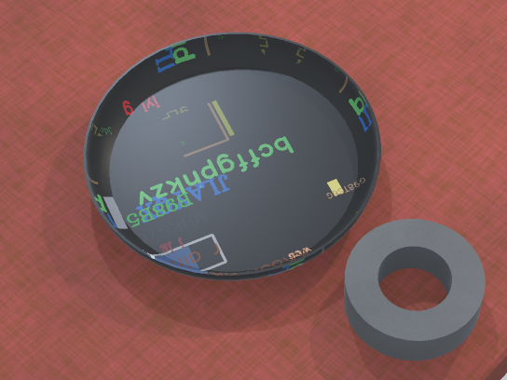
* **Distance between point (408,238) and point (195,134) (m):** 0.119
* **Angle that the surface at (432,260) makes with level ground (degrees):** 90
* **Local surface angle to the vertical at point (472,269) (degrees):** 90
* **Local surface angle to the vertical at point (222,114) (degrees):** 90
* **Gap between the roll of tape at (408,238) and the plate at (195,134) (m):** 0.008
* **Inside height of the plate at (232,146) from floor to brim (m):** 0.014
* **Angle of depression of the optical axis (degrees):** 56
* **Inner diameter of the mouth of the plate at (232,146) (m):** 0.134
